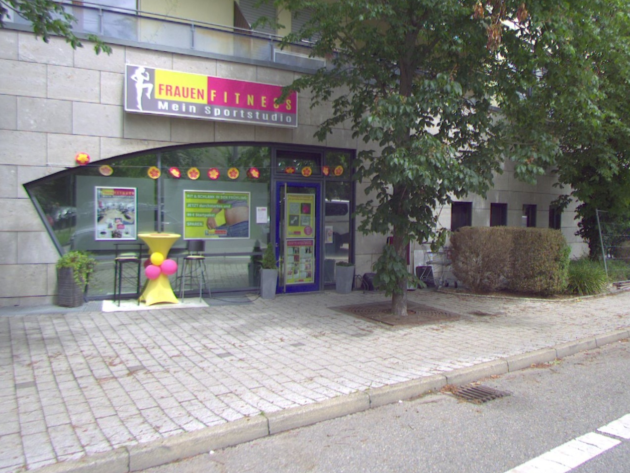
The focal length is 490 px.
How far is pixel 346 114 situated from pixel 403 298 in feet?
10.4

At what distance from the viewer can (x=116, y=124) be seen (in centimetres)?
865

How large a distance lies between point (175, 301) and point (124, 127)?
9.70 ft

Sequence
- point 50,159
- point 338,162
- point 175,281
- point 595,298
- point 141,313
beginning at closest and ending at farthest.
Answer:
point 141,313
point 50,159
point 175,281
point 595,298
point 338,162

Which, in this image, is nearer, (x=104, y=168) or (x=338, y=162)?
(x=104, y=168)

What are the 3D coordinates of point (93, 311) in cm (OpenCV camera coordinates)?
(-330, 108, 785)

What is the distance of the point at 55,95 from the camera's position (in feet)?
27.4

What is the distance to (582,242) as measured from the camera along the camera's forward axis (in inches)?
620

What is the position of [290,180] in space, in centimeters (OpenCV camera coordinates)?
(-47, -107, 996)

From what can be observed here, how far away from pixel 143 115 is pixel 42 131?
4.97ft

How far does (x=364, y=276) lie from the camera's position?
10.6 m

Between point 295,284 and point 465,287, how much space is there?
12.4 ft

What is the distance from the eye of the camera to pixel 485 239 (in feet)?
33.5

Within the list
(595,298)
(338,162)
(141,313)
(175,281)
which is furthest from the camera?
(338,162)

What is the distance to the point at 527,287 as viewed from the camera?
33.0 feet

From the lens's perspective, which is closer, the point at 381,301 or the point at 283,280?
the point at 381,301

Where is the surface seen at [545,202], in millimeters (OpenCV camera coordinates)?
(6919, -972, 14192)

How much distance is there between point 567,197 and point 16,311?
47.5 ft

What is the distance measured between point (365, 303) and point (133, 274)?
3942 millimetres

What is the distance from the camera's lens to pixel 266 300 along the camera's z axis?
9043 millimetres

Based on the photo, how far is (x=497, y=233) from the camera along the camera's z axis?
997cm

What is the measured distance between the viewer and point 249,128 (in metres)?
9.42

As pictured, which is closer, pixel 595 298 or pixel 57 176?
pixel 57 176
